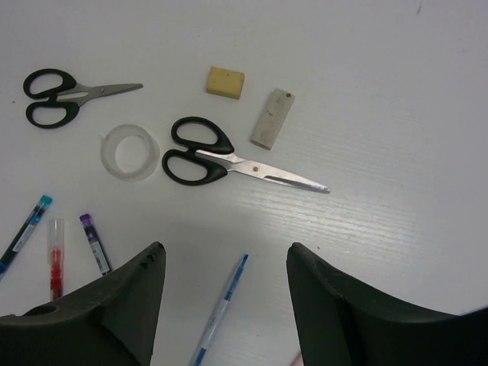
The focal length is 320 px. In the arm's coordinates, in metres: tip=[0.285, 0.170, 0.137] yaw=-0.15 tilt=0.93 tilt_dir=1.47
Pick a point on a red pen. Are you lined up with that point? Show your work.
Red pen: pixel (57, 242)
Spot straight below the gripper: (238, 238)
Offset right in the picture ≈ -0.170 m
Offset up in the picture ≈ -0.002 m
Picture right, in the arm's axes = (cos(yaw), sin(yaw)) = (cos(-0.15), sin(-0.15)) = (0.989, -0.149)
Picture up, in the arm's axes = (-sin(yaw), cos(yaw)) = (0.149, 0.989)
Move = offset right · picture right + offset up · picture up = -0.170 · (0.989, -0.149) + (-0.002) · (0.149, 0.989) = (-0.168, 0.023) m
Target = tip + move = (0.285, 0.170) + (-0.168, 0.023) = (0.117, 0.193) m
Length of the move = √((-0.168)² + 0.023²) = 0.170 m
Lined up (within 0.02 m)? 0.170 ≥ 0.02, so no
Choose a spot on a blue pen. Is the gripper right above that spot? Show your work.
Blue pen: pixel (221, 309)
Spot straight below the gripper: (238, 238)
Offset right in the picture ≈ -0.017 m
Offset up in the picture ≈ -0.064 m
Picture right, in the arm's axes = (cos(yaw), sin(yaw)) = (cos(-0.15), sin(-0.15)) = (0.989, -0.149)
Picture up, in the arm's axes = (-sin(yaw), cos(yaw)) = (0.149, 0.989)
Move = offset right · picture right + offset up · picture up = -0.017 · (0.989, -0.149) + (-0.064) · (0.149, 0.989) = (-0.026, -0.061) m
Target = tip + move = (0.285, 0.170) + (-0.026, -0.061) = (0.259, 0.109) m
Length of the move = √((-0.026)² + (-0.061)²) = 0.066 m
Lined up (within 0.02 m)? 0.066 ≥ 0.02, so no
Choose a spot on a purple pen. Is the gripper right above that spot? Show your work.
Purple pen: pixel (98, 252)
Spot straight below the gripper: (238, 238)
Offset right in the picture ≈ -0.129 m
Offset up in the picture ≈ -0.011 m
Picture right, in the arm's axes = (cos(yaw), sin(yaw)) = (cos(-0.15), sin(-0.15)) = (0.989, -0.149)
Picture up, in the arm's axes = (-sin(yaw), cos(yaw)) = (0.149, 0.989)
Move = offset right · picture right + offset up · picture up = -0.129 · (0.989, -0.149) + (-0.011) · (0.149, 0.989) = (-0.129, 0.008) m
Target = tip + move = (0.285, 0.170) + (-0.129, 0.008) = (0.156, 0.178) m
Length of the move = √((-0.129)² + 0.008²) = 0.129 m
Lined up (within 0.02 m)? 0.129 ≥ 0.02, so no
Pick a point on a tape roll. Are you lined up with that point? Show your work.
Tape roll: pixel (122, 131)
Spot straight below the gripper: (238, 238)
Offset right in the picture ≈ -0.107 m
Offset up in the picture ≈ 0.101 m
Picture right, in the arm's axes = (cos(yaw), sin(yaw)) = (cos(-0.15), sin(-0.15)) = (0.989, -0.149)
Picture up, in the arm's axes = (-sin(yaw), cos(yaw)) = (0.149, 0.989)
Move = offset right · picture right + offset up · picture up = -0.107 · (0.989, -0.149) + 0.101 · (0.149, 0.989) = (-0.091, 0.116) m
Target = tip + move = (0.285, 0.170) + (-0.091, 0.116) = (0.194, 0.286) m
Length of the move = √((-0.091)² + 0.116²) = 0.147 m
Lined up (within 0.02 m)? 0.147 ≥ 0.02, so no
